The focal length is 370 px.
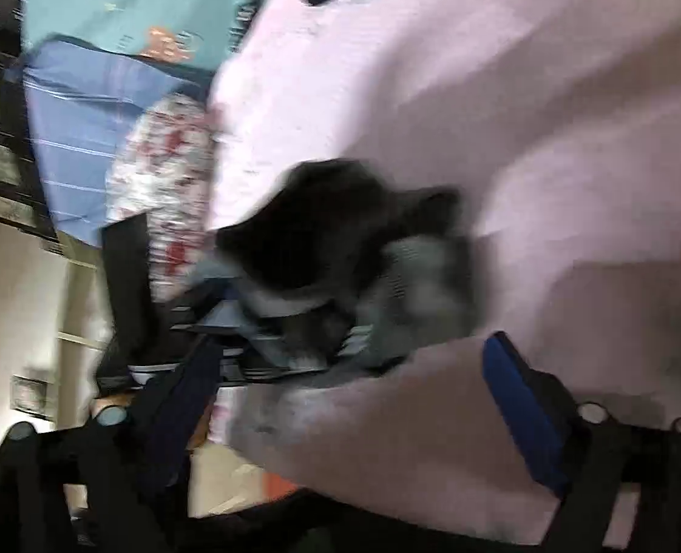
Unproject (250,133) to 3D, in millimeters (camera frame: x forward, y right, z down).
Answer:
(595, -156, -243)

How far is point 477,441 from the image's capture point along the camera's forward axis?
0.124 m

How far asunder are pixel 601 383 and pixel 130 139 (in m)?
1.079

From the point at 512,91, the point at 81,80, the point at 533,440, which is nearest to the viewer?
the point at 533,440

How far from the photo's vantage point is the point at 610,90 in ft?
0.318

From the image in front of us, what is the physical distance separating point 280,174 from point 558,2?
34.3 centimetres

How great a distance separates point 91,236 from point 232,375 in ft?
6.443

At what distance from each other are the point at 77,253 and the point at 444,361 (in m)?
2.893

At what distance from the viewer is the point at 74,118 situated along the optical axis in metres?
0.896

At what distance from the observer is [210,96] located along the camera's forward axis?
0.833 m

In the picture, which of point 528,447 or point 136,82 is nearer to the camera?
point 528,447

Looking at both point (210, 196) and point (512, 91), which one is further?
point (210, 196)

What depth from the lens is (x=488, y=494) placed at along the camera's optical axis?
112 millimetres

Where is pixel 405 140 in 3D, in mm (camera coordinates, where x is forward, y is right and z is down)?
(211, 39, -81)

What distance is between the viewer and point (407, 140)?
0.210 meters

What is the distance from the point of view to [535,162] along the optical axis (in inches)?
5.00

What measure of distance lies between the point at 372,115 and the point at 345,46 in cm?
14.2

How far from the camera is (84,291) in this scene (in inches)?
91.11

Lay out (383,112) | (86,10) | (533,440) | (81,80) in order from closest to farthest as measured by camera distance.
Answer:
(533,440) < (383,112) < (86,10) < (81,80)

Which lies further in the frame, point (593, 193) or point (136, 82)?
point (136, 82)

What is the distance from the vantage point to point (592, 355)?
0.092 meters

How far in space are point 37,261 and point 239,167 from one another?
8.542ft

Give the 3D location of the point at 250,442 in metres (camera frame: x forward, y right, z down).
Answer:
(0.311, -0.082, 0.153)
